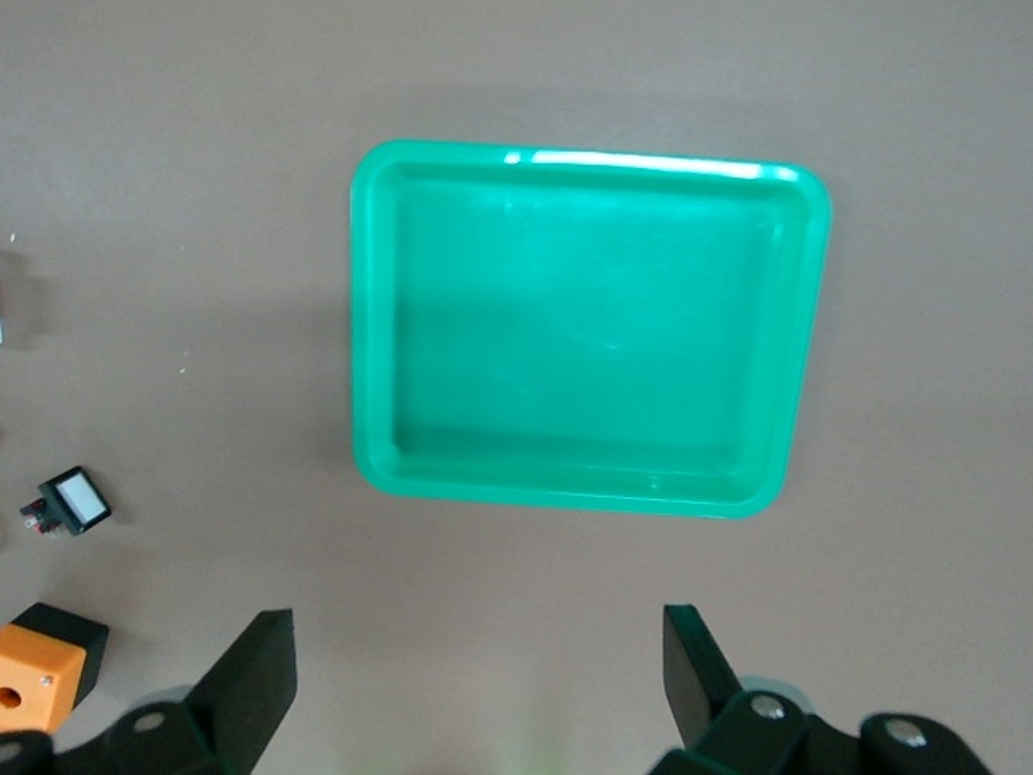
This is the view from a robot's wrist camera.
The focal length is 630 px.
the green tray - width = 331 millimeters.
